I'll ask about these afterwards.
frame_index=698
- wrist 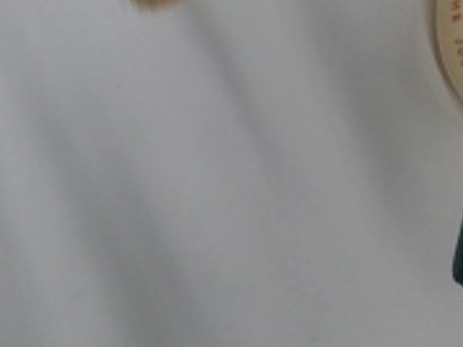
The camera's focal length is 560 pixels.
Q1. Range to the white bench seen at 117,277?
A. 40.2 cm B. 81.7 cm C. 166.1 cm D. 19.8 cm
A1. D. 19.8 cm

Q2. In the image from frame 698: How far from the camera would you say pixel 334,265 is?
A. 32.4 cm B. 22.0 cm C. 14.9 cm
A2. B. 22.0 cm

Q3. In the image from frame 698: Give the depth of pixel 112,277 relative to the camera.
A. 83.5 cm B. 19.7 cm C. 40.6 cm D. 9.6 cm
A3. B. 19.7 cm

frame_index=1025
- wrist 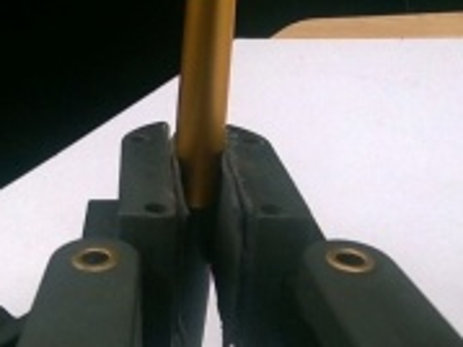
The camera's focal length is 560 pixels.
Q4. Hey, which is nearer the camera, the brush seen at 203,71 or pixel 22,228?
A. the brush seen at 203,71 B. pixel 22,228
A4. A. the brush seen at 203,71

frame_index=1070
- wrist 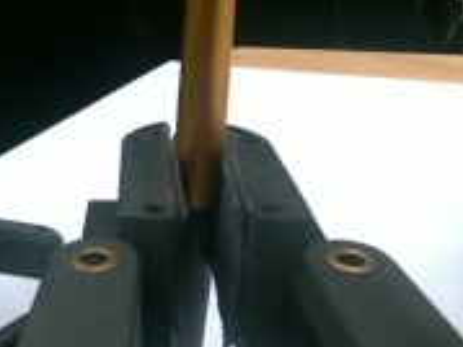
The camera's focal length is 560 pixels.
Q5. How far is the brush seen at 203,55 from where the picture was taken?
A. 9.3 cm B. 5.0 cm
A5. A. 9.3 cm

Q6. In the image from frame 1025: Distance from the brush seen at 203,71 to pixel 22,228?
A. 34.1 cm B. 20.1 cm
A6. A. 34.1 cm

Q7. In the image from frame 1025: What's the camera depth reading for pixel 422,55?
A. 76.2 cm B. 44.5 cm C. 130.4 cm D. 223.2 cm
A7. B. 44.5 cm

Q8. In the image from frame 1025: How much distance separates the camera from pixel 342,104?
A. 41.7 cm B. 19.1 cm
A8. A. 41.7 cm

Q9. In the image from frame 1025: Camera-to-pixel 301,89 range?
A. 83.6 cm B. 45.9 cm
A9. B. 45.9 cm

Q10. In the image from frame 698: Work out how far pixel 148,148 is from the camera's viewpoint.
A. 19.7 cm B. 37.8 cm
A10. A. 19.7 cm

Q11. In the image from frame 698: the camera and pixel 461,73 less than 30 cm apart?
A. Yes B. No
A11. A. Yes

